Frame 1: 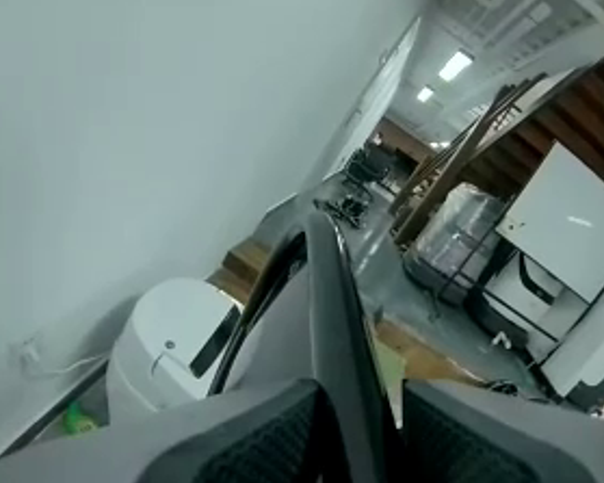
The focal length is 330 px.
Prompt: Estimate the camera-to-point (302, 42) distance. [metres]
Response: 1.01

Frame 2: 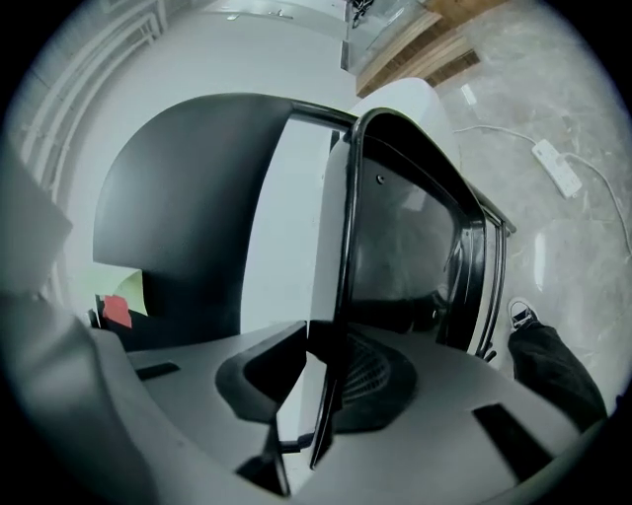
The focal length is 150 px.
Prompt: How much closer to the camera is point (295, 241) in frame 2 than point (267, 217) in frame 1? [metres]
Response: 1.52

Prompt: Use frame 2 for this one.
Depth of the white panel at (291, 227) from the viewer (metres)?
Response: 0.95

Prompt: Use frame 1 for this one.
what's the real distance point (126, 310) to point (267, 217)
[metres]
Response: 1.50

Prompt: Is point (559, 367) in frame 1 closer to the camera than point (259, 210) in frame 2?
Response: No.

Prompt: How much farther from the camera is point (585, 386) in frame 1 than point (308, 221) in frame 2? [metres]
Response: 1.30

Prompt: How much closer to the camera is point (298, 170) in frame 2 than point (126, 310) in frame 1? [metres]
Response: 0.15

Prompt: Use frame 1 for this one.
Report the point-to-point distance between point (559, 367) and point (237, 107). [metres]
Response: 3.29

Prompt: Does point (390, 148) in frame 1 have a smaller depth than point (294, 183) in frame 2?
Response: No.

